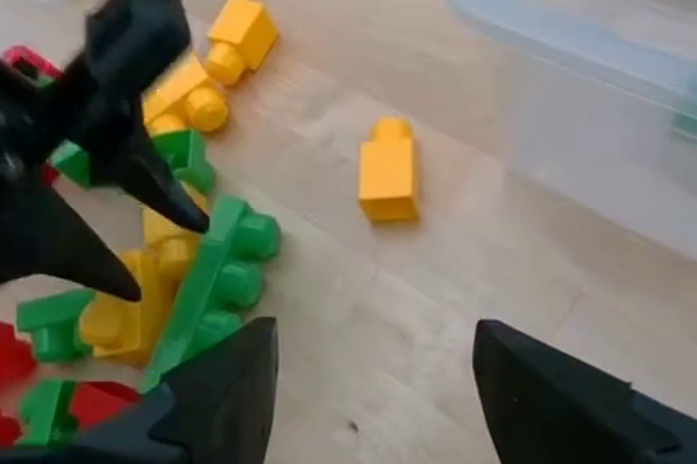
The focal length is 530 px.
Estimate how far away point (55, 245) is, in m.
0.237
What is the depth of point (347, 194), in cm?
34.1
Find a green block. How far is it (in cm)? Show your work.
Location: (220, 289)
Endpoints: (179, 289), (235, 312)
Apparent size = √((235 − 179)² + (312 − 289)²) = 61 px
True size ≈ 3.8 cm
Distance from the camera = focal length × true size / apparent size = 530 × 3.8 / 61 = 33.0 cm
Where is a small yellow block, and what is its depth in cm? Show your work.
Location: (388, 151)
Endpoints: (388, 118), (388, 220)
Apparent size = 220 − 118 = 102 px
True size ≈ 6.1 cm
Distance from the camera = focal length × true size / apparent size = 530 × 6.1 / 102 = 31.7 cm
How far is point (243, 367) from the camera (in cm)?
7.8
